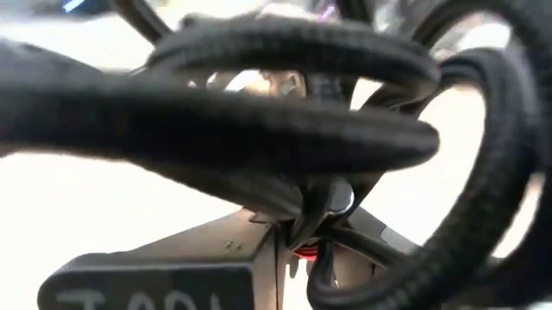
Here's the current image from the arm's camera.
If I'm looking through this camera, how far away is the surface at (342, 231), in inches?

Depth: 3.0 in.

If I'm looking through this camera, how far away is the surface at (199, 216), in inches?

Depth: 11.2 in.

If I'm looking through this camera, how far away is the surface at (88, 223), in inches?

Depth: 10.3 in.

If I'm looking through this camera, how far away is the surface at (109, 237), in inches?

Depth: 10.1 in.

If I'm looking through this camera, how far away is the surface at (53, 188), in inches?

Depth: 11.4 in.

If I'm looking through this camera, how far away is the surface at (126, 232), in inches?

Depth: 10.3 in.

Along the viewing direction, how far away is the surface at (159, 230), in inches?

10.5 in.

